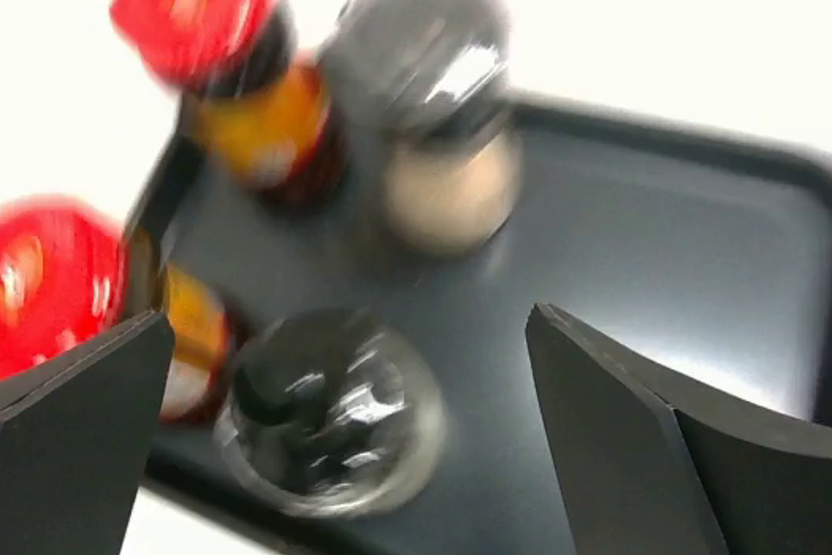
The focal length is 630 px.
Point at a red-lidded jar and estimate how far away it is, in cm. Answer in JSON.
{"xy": [205, 21], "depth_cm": 22.5}
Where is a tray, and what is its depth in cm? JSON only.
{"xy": [709, 252], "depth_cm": 29.0}
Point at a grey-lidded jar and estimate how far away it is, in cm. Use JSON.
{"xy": [414, 57], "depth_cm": 20.3}
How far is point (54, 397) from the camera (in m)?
0.10
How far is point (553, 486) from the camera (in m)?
0.27
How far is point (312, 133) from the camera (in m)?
0.29
